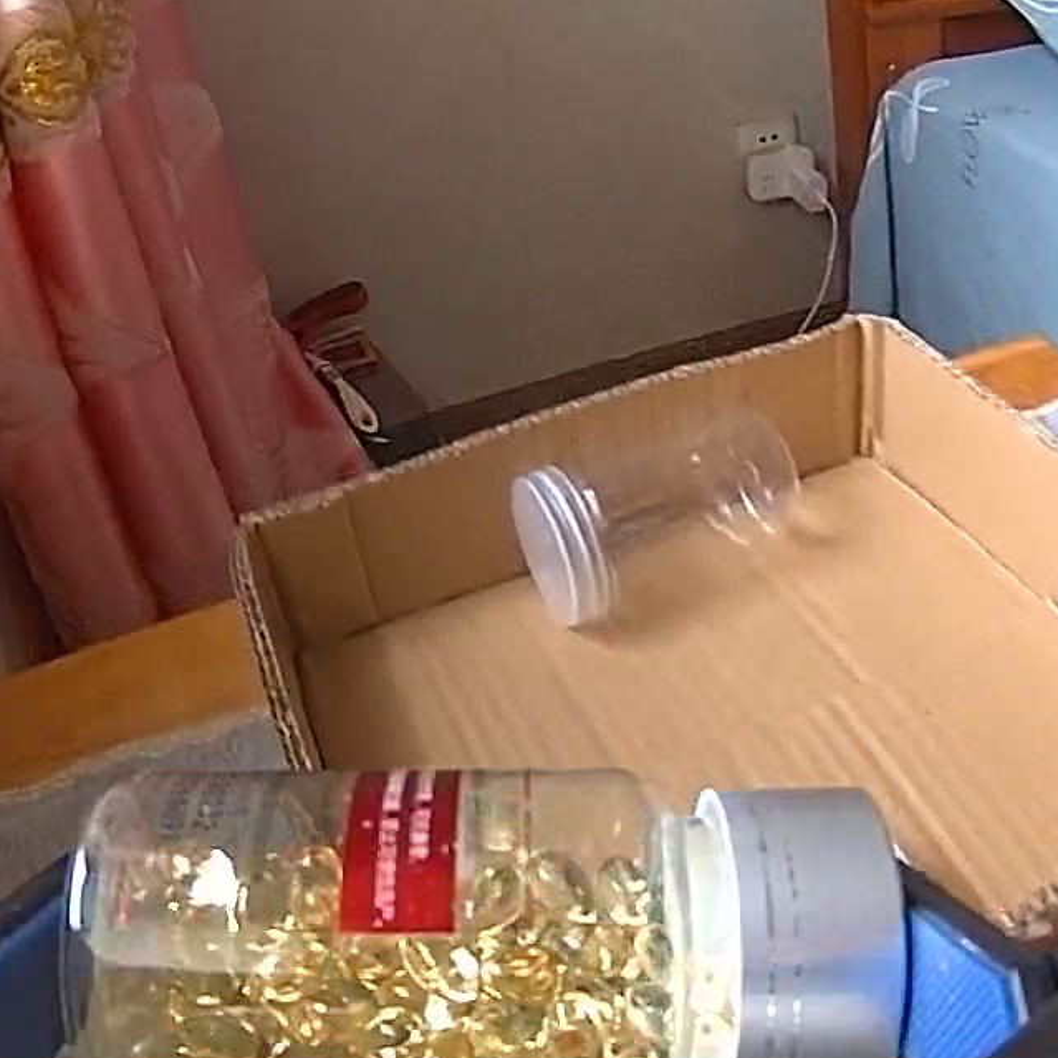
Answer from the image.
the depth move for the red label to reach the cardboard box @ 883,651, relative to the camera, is farther
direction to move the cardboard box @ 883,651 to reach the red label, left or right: left
